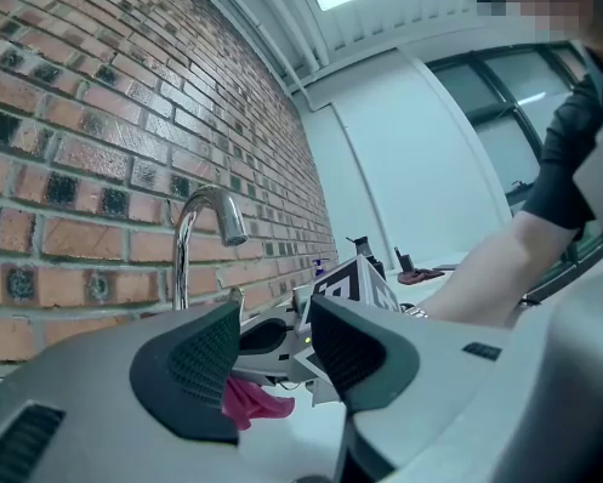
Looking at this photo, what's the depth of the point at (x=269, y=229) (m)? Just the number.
0.601
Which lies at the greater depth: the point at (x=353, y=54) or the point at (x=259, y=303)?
point at (x=353, y=54)
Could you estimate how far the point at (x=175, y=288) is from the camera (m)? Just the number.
0.202
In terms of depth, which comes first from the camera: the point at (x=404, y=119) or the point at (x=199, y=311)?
point at (x=199, y=311)
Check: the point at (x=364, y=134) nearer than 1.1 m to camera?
no
